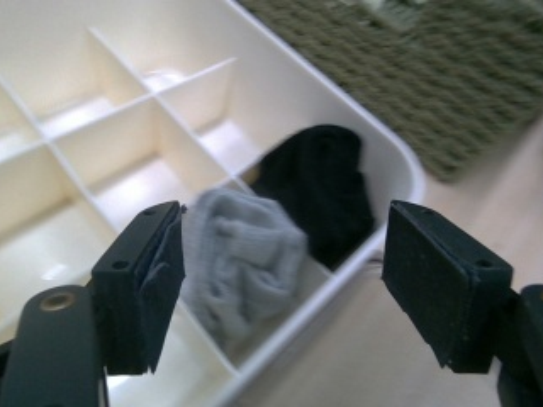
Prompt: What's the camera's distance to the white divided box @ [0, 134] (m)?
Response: around 0.200 m

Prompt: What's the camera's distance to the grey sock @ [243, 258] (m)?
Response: around 0.136 m

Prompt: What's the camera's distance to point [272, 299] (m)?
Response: around 0.140 m

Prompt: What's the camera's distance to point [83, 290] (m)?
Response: around 0.066 m

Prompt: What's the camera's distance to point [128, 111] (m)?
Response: around 0.181 m

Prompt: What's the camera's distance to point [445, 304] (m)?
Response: around 0.075 m

